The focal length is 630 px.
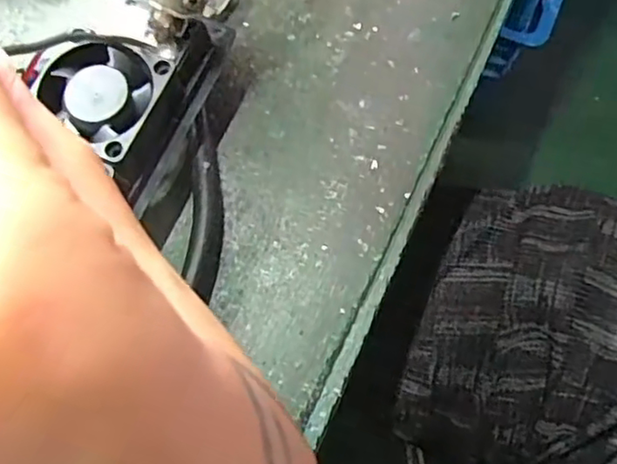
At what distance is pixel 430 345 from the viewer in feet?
1.19

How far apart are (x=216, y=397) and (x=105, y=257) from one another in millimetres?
21

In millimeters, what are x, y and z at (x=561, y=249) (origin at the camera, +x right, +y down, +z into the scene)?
(142, 10, 352)

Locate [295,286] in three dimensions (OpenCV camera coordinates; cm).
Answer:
(-0.5, 2.0, 23.1)

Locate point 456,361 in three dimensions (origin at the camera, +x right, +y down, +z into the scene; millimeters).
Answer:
(86, 75, 363)

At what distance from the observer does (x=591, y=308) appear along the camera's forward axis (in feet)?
1.14

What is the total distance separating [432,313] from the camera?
14.28 inches

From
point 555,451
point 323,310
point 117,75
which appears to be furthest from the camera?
point 555,451

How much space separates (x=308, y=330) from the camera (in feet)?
0.74

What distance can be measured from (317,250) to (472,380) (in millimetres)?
181

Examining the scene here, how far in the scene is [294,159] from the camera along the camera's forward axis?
0.25m

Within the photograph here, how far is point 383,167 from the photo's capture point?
0.25 metres

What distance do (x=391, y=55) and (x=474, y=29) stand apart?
0.04 meters

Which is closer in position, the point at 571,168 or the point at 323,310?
the point at 323,310

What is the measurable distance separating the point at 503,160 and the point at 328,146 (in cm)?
93.9

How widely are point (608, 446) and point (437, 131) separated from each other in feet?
0.71

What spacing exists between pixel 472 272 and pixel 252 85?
0.18 m

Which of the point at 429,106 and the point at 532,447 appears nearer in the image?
the point at 429,106

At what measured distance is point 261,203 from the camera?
24.1cm

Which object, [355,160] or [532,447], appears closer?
[355,160]

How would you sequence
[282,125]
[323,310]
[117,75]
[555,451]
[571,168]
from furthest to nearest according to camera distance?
[571,168] > [555,451] > [282,125] > [323,310] > [117,75]

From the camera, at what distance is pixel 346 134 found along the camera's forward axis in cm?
25.1

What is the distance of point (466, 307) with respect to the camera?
361 millimetres
